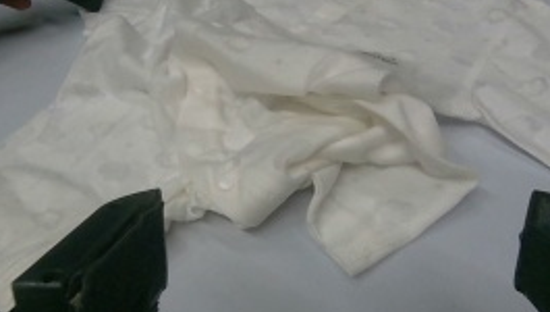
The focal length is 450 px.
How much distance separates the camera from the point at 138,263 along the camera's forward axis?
0.080m

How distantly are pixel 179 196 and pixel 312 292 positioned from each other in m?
0.082

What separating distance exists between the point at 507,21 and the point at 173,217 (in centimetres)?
23.7

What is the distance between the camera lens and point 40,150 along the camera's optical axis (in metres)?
0.270

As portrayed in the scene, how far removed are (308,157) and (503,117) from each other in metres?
0.111

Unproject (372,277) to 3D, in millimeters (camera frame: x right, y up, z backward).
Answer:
(40, -49, -179)

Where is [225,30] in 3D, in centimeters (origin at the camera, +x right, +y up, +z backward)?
(-2.7, 6.8, -25.5)

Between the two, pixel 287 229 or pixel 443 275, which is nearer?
pixel 443 275

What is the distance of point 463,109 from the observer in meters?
0.235

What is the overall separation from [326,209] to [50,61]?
252mm

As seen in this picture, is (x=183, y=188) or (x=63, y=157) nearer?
(x=183, y=188)

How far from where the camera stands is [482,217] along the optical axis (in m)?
0.190

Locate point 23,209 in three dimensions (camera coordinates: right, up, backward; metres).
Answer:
(-0.131, -0.028, -0.239)

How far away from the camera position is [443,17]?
301mm

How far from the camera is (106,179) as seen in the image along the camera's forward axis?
24.2cm

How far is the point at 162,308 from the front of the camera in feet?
0.606

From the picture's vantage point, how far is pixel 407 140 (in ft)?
0.635

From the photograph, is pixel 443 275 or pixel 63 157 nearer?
pixel 443 275

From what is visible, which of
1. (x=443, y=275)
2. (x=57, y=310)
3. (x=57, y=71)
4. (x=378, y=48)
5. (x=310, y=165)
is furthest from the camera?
(x=57, y=71)

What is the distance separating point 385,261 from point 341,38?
168 mm

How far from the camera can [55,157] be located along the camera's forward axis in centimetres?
26.4

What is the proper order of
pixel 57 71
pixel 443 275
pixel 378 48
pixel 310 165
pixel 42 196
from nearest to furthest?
pixel 443 275 → pixel 310 165 → pixel 42 196 → pixel 378 48 → pixel 57 71

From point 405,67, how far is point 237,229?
0.142 metres
